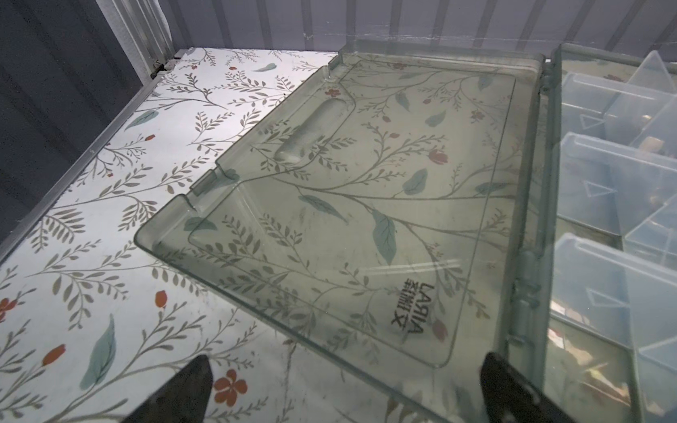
### What's the depth of the point at (277,164) in this frame?
a: 18.6 in
b: 8.5 in
b

### Who's farther from the camera here, the point at (298,137) or the point at (267,20)?
a: the point at (298,137)
b: the point at (267,20)
b

### Looking at this photo, what's the depth of the point at (326,181)?
a: 1.8 in
b: 3.8 in
c: 0.9 in
d: 8.2 in
d

### Is it the point at (99,185) or the point at (101,60) that's closer to the camera?
a: the point at (99,185)
b: the point at (101,60)
a

### What distance separates the point at (192,203) from the camera?
a: 13.2 in
b: 7.4 in
b

### Using depth, how far is the point at (267,20) from the point at (101,60)?
a: 7.8 in
b: 10.9 in
c: 3.9 in
d: 5.5 in
a

